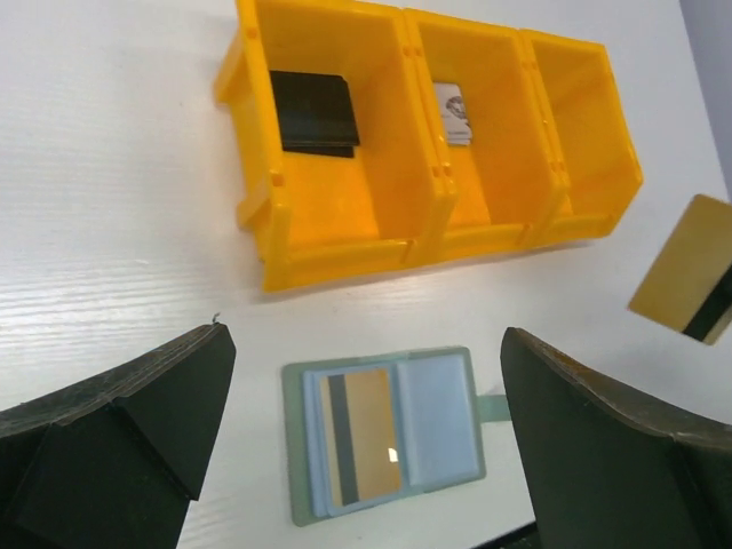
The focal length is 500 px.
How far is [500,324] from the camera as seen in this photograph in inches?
17.15

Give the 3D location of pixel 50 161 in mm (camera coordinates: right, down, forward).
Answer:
(-184, -66, 293)

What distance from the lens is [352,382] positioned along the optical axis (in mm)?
355

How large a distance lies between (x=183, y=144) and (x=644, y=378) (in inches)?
19.69

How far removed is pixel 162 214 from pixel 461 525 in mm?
314

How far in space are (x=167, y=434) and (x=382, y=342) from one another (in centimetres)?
27.5

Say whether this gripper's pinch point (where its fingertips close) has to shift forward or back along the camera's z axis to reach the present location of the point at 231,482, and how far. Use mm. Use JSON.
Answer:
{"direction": "forward", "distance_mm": 156}

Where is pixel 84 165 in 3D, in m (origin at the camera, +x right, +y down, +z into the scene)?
(-0.169, -0.065, 0.301)

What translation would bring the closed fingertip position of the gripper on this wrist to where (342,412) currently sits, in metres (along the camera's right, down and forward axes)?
(-0.016, 0.078, 0.198)

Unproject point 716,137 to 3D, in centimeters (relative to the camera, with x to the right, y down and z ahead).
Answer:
(52.8, -20.6, 72.7)

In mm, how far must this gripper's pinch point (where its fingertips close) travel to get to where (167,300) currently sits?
201

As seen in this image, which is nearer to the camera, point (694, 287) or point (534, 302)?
point (694, 287)

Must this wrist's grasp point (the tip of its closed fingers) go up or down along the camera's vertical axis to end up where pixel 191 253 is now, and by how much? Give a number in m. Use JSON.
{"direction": "up", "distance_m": 0.032}

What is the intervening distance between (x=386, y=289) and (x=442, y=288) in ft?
0.180

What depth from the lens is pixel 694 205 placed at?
0.878 ft

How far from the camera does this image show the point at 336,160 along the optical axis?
1.256 feet

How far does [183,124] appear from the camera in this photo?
0.336 metres

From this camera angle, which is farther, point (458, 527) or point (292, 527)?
point (458, 527)

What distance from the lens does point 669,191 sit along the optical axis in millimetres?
613

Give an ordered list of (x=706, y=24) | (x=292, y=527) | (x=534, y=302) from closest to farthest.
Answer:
1. (x=292, y=527)
2. (x=534, y=302)
3. (x=706, y=24)

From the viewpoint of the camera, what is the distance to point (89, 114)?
309 millimetres

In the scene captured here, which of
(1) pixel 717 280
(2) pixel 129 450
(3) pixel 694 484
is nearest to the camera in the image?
(3) pixel 694 484

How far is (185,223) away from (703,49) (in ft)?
2.686

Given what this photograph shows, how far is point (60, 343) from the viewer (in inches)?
10.93

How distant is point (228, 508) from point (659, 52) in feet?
2.485

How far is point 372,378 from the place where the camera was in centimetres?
36.3

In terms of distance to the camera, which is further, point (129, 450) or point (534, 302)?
point (534, 302)
